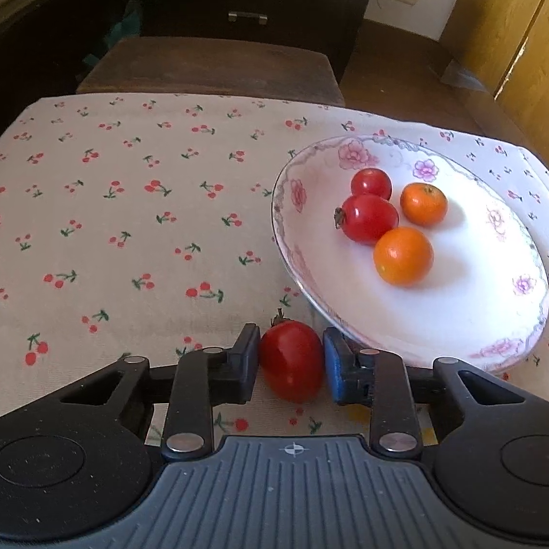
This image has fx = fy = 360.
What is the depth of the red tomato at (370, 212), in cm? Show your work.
Physical size ≈ 3.2 cm
Edges: (347, 236), (385, 199)
Size in the image = √((385 - 347)² + (236 - 199)²) = 53 px
Depth = focal length · physical size / size in the image = 360 · 3.2 / 53 = 21.7 cm
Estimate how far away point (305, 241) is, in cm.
20.0
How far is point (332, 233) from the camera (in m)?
0.217
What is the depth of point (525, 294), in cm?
19.9
